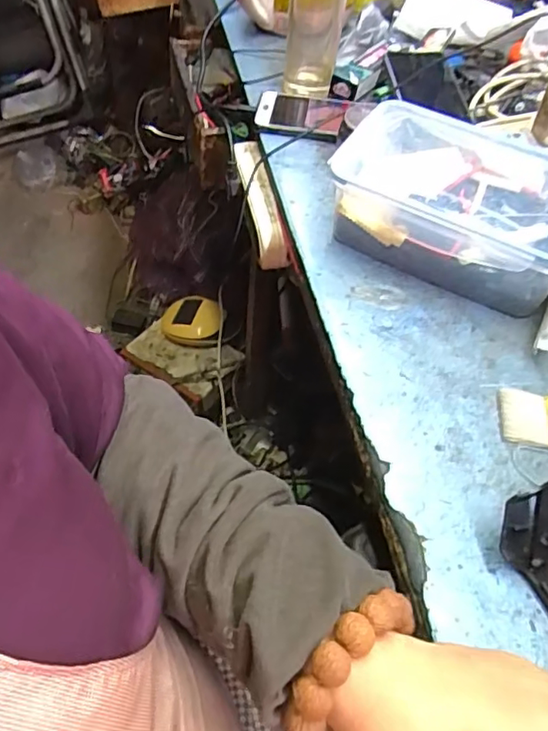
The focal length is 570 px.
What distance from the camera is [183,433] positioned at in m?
0.35

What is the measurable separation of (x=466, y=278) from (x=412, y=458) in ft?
0.57

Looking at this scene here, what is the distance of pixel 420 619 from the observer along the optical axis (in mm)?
347

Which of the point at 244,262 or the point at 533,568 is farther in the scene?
the point at 244,262

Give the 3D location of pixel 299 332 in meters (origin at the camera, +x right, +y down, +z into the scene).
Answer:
(0.052, -0.071, 1.215)

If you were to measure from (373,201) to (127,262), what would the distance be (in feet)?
4.24

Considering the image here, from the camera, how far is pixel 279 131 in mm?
643

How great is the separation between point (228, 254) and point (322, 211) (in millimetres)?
770

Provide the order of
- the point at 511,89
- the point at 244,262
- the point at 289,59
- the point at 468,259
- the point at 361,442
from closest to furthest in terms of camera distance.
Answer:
the point at 361,442 → the point at 468,259 → the point at 511,89 → the point at 289,59 → the point at 244,262

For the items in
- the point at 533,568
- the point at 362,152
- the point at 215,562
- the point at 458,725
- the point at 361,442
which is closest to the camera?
the point at 458,725

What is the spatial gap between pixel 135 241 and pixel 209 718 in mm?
1475

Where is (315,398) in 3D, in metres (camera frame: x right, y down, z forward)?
(0.085, 0.069, 1.233)

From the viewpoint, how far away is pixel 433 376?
44.6 cm

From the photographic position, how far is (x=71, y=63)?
176.0 centimetres

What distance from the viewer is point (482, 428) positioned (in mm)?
422

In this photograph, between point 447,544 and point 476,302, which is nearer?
point 447,544

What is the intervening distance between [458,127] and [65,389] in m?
0.44

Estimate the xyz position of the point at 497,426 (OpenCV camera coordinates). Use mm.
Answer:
(158, 43, 423)

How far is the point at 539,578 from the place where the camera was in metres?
0.35

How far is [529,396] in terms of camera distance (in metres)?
0.44

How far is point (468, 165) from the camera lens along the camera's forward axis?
21.10 inches

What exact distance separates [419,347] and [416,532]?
0.502 ft

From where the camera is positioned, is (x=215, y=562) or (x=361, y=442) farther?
(x=361, y=442)
